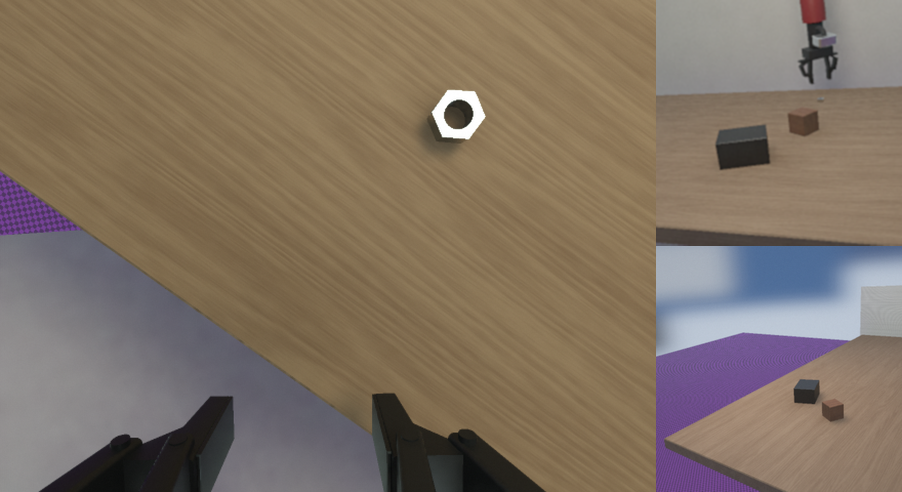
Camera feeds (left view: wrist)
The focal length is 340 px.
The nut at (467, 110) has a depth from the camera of 0.12 m.
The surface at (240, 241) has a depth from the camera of 0.14 m.
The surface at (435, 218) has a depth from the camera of 0.13 m.
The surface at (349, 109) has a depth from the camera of 0.13 m.
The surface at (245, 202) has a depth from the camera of 0.13 m.
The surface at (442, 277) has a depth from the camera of 0.13 m.
